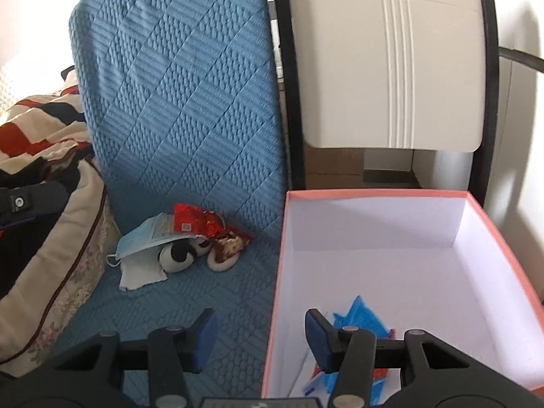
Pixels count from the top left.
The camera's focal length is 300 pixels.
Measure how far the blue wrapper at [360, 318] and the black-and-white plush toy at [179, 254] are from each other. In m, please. 0.30 m
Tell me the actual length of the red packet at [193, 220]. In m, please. 0.09 m
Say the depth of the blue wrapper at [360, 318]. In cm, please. 34 cm
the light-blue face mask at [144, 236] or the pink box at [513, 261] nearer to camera The pink box
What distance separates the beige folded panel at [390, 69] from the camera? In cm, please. 34 cm
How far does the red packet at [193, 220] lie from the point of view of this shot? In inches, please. 20 in
